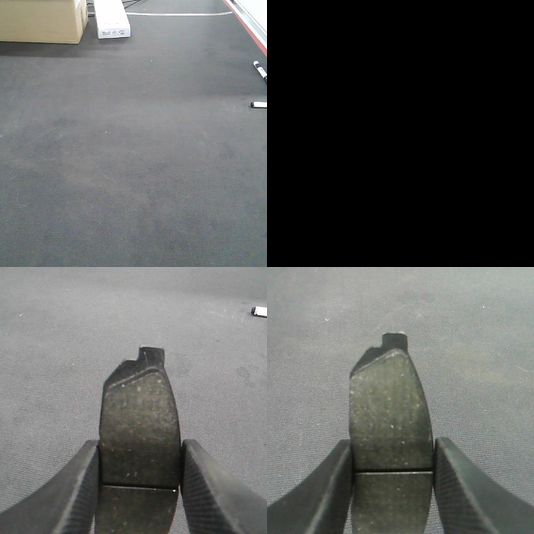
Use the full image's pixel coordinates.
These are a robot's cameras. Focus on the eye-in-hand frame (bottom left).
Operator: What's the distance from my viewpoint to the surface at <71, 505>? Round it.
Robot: 3 in
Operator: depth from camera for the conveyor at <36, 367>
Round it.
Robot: 17 in
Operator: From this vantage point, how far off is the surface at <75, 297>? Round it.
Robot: 22 in
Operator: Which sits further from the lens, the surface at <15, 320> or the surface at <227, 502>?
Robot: the surface at <15, 320>
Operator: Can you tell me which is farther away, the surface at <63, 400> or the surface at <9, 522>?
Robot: the surface at <63, 400>
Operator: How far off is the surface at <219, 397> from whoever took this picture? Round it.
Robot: 15 in
